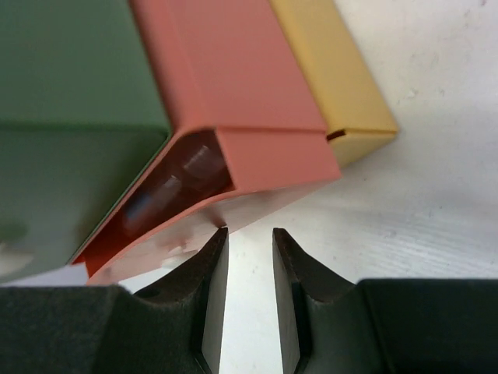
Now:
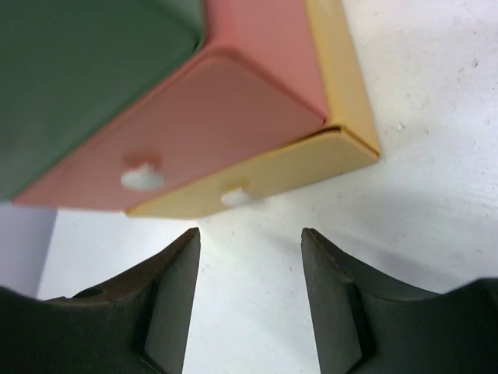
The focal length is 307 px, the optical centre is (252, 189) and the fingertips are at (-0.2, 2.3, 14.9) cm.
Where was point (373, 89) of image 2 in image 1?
[374, 61]
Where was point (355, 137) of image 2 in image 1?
[362, 131]
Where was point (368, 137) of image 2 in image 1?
[377, 122]
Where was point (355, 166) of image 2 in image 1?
[373, 149]
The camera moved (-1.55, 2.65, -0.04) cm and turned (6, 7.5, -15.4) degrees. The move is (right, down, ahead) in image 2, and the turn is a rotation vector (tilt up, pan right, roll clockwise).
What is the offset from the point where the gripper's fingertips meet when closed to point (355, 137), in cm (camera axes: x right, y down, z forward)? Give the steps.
Same point in image 1: (362, 131)
Lens distortion: small
With the camera's turn undone = (362, 131) rotated by (-6, -7.5, 15.4) degrees = (325, 189)
Disparity in y = 189 - 137 = 52 px
Pixels from centre = 189 - 189 = 0 px
Depth = (focal length × move down - pixels from centre × move ahead) / disparity = (307 × 2.65 - 0 × (-0.04)) / 52 = (813.55 - 0) / 52 = 813.55 / 52 = 15.6 cm
Right of the camera = (x - centre x) × depth / focal length = (355 - 252) × 15.6 / 307 = 5.2 cm
Down from the camera = (y - centre y) × depth / focal length = (137 - 189) × 15.6 / 307 = -2.6 cm
Offset = (right, down, depth) - fingertips = (5.2, -2.6, 15.6) - (-0.2, 2.3, 14.9) = (5.4, -4.9, 0.7) cm
Between the fingers? no
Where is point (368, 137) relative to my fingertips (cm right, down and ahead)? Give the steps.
Same point in image 1: (377, 122)
Lens distortion: small
With the camera's turn undone = (377, 122) rotated by (-6, -7.5, 15.4) degrees = (340, 185)
Disparity in y = 185 - 137 = 48 px
Pixels from centre = 185 - 189 = -4 px
Depth = (focal length × move down - pixels from centre × move ahead) / disparity = (307 × 2.65 - (-4) × (-0.04)) / 48 = (813.55 - 0.16) / 48 = 813.39 / 48 = 16.9 cm
Right of the camera = (x - centre x) × depth / focal length = (368 - 252) × 16.9 / 307 = 6.4 cm
Down from the camera = (y - centre y) × depth / focal length = (137 - 189) × 16.9 / 307 = -2.9 cm
Offset = (right, down, depth) - fingertips = (6.4, -2.9, 16.9) - (-0.2, 2.3, 14.9) = (6.6, -5.2, 2.0) cm
Between the fingers? no
